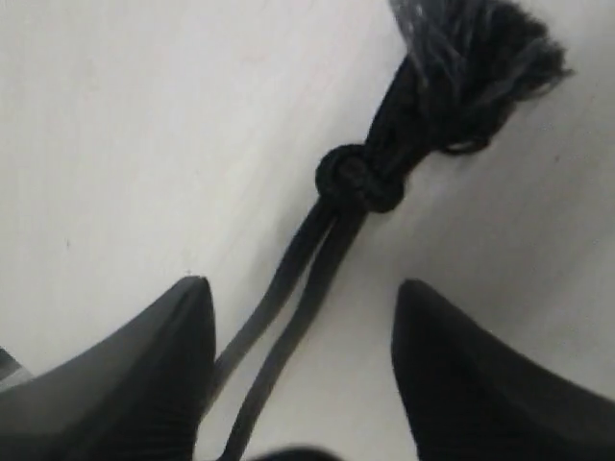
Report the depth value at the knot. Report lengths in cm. 12.7 cm
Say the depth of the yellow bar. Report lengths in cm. no yellow bar visible
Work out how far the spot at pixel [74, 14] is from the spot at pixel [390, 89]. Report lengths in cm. 11.7 cm
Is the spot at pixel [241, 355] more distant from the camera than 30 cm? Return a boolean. false
